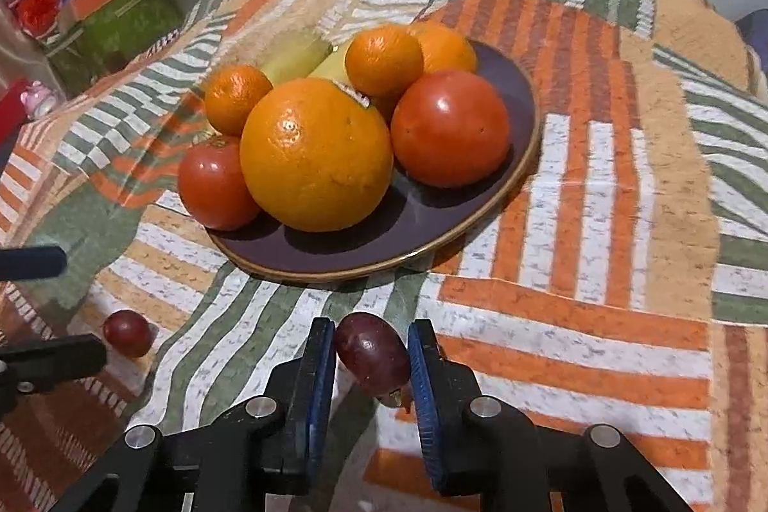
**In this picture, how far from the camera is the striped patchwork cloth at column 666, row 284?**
125 millimetres

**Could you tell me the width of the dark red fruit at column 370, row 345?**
18 millimetres

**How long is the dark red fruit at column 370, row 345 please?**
26 millimetres

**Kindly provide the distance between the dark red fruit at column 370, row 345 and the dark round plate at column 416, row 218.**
70 millimetres

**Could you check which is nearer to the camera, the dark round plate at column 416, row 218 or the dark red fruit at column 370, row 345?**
the dark red fruit

